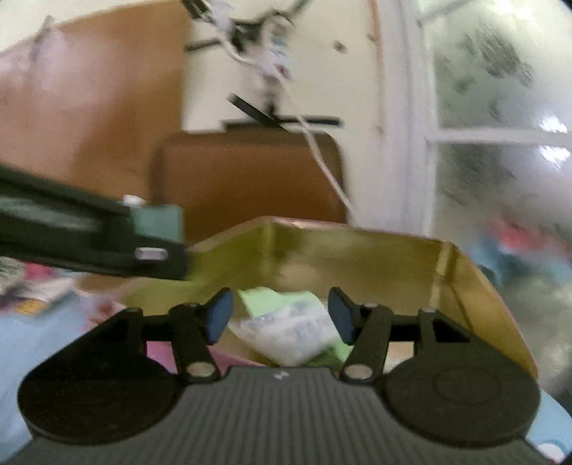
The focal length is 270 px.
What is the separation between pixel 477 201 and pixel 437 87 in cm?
20.7

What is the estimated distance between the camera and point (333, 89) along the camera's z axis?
40.6 centimetres

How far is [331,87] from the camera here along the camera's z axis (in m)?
0.405

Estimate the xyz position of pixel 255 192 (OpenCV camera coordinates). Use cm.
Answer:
(-4.1, -5.3, 38.4)

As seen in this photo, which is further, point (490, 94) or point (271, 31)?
point (271, 31)

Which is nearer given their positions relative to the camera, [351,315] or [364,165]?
[351,315]

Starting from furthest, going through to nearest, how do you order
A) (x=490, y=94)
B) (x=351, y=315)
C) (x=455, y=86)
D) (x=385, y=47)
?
(x=385, y=47) → (x=455, y=86) → (x=490, y=94) → (x=351, y=315)

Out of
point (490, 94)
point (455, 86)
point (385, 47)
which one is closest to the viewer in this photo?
point (490, 94)

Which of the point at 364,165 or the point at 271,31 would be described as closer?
the point at 271,31

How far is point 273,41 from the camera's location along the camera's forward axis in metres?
0.331

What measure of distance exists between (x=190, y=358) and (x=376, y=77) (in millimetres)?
509

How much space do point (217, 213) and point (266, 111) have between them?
17.7 centimetres

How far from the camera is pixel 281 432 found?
0.128 ft

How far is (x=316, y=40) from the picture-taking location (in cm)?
38.4

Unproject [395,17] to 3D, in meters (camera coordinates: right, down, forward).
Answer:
(0.219, -0.415, 0.358)

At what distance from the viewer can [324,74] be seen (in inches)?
15.71

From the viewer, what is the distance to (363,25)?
0.384 metres

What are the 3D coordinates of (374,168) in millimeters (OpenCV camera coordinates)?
(161, -108, 442)

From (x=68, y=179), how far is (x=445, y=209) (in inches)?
24.82

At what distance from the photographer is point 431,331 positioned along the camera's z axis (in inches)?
2.70

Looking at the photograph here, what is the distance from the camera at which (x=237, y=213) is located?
384mm

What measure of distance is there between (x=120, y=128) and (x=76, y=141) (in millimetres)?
96

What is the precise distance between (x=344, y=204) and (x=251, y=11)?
400 millimetres
